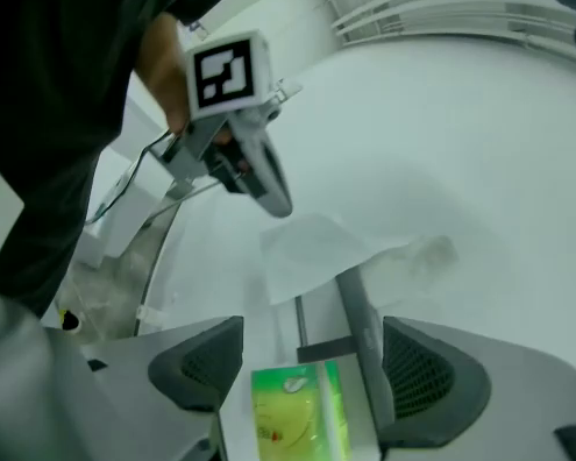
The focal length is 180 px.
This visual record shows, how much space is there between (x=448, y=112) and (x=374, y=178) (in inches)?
11.99

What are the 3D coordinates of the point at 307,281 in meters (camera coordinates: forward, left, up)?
(0.292, -0.033, -0.087)

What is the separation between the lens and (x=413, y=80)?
1.482 feet

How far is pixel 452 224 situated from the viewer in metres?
0.190

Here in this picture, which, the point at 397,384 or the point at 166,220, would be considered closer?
the point at 397,384

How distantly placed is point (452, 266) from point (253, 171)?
27.0cm

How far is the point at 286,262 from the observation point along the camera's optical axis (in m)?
0.344

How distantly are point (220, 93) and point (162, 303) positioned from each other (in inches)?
31.86

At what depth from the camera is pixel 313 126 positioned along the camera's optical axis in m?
0.644

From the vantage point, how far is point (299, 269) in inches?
12.46

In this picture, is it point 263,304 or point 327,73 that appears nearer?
point 263,304

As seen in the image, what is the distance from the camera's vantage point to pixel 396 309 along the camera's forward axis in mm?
189

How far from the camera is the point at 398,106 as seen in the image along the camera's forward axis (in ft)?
1.343

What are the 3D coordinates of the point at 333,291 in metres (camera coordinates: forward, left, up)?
(0.257, -0.069, -0.095)

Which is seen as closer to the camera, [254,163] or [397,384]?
[397,384]

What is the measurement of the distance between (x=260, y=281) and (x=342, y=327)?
198 millimetres

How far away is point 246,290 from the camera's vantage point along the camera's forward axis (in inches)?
14.67

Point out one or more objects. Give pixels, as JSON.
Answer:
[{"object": "green roll", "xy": [298, 420]}]
